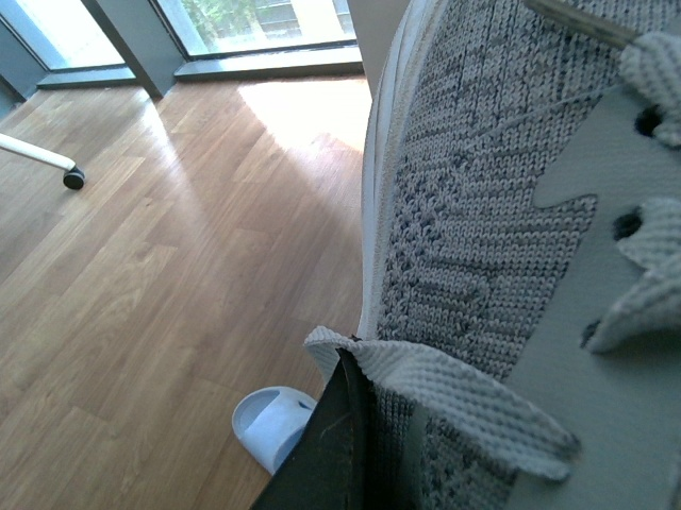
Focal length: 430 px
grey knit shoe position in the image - (479, 213)
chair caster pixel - (73, 181)
